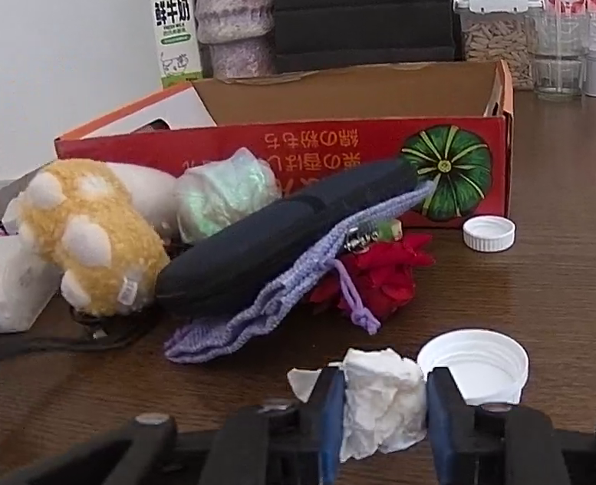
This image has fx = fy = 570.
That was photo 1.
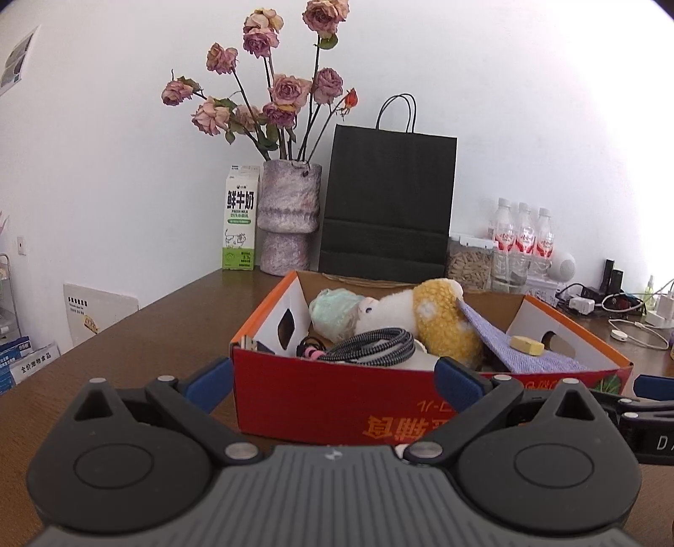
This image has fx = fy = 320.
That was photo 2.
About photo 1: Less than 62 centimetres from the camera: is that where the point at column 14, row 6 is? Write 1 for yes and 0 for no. 0
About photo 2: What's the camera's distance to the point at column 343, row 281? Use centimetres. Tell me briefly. 39.7 centimetres from the camera.
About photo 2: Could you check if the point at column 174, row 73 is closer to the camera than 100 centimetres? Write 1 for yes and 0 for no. 1
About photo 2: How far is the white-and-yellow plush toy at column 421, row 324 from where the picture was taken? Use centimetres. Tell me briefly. It's 29.7 centimetres away.
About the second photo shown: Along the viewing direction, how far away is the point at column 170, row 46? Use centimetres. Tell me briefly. Depth: 64.0 centimetres.
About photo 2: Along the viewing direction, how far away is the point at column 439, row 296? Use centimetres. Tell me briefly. Close to 29.5 centimetres.
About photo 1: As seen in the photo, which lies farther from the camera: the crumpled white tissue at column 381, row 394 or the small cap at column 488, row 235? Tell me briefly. The small cap is the more distant one.
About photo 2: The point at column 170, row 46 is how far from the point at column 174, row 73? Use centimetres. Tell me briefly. Roughly 11.8 centimetres in a straight line.
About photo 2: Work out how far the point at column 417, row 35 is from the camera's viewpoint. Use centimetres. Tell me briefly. It's about 59.0 centimetres away.
